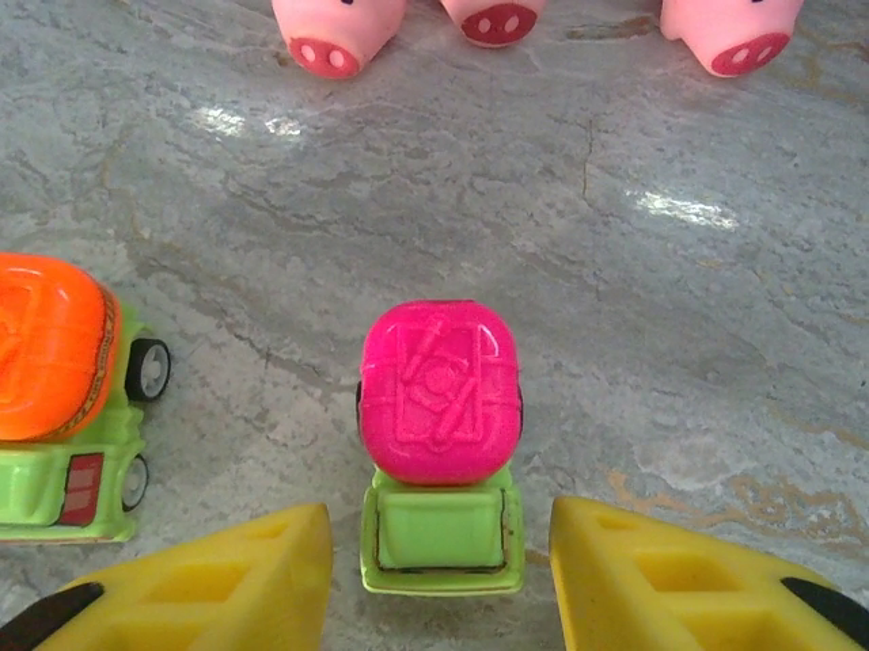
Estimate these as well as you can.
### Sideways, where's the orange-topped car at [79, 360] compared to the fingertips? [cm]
5.7 cm left

